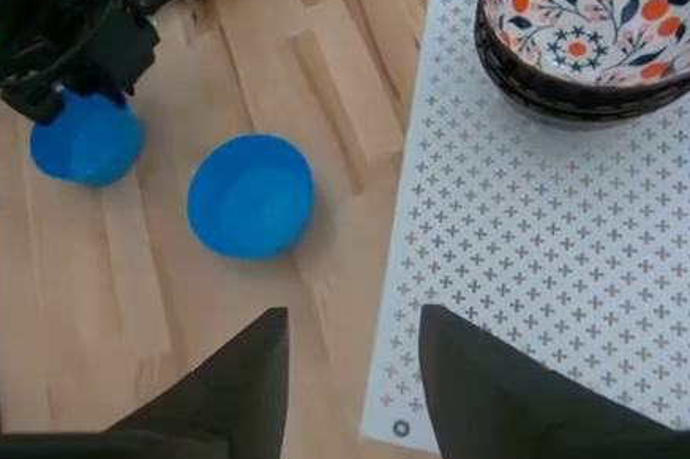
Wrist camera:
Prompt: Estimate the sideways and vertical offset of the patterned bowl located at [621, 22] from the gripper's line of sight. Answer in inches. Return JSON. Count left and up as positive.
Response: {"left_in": -6.4, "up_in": 2.8}

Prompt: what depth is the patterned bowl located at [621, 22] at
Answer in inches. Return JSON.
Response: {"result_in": 11.1}

